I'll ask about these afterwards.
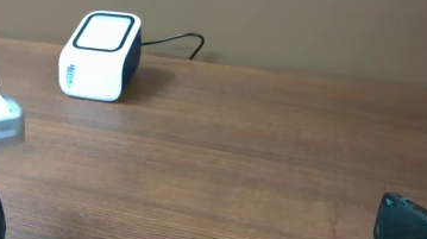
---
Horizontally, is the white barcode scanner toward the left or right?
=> left
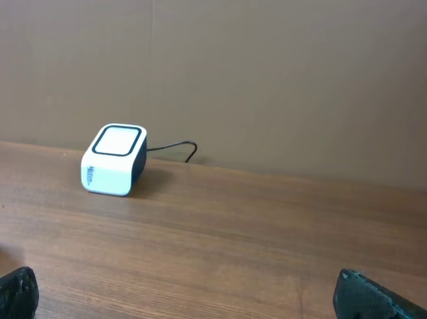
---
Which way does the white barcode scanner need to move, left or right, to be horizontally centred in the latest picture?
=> right
